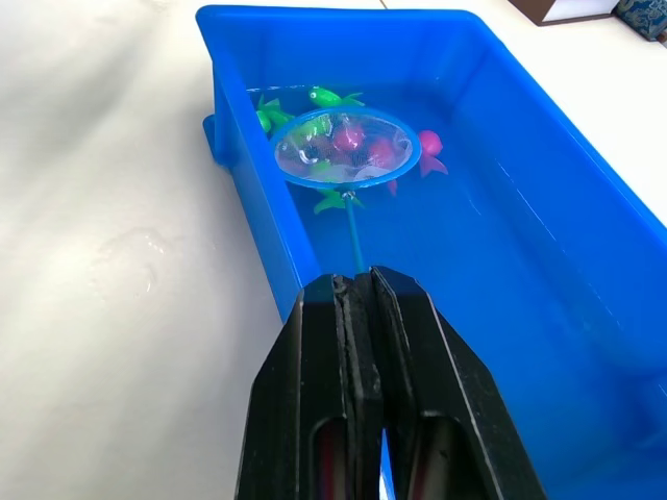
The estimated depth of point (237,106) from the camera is 175 mm.
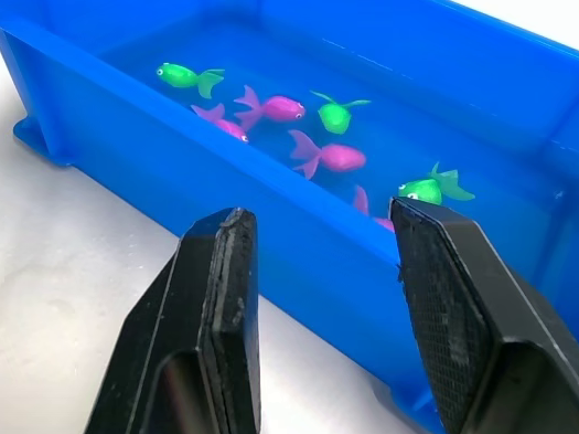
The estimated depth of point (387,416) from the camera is 169 mm.
